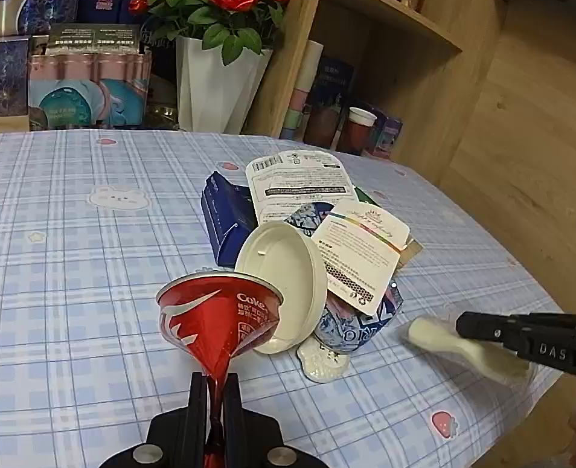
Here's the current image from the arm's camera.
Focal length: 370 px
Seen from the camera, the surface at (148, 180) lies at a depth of 42.2 cm.
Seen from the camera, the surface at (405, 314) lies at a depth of 36.7 cm.
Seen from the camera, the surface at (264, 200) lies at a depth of 35.5 cm.
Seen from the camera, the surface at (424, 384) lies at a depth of 29.2 cm.
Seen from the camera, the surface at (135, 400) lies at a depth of 19.3 cm.
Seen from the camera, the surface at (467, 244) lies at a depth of 61.1 cm.
